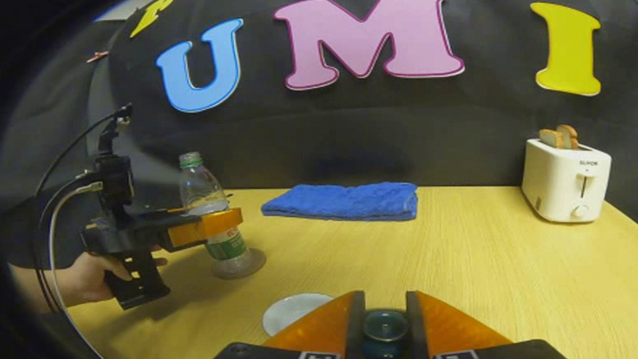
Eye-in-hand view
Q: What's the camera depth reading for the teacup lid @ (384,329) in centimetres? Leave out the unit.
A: 9.7
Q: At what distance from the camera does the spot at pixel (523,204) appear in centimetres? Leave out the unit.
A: 38.0
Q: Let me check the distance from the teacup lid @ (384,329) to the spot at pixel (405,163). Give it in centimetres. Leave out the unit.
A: 49.2
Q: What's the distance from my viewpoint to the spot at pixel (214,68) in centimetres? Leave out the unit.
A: 55.7
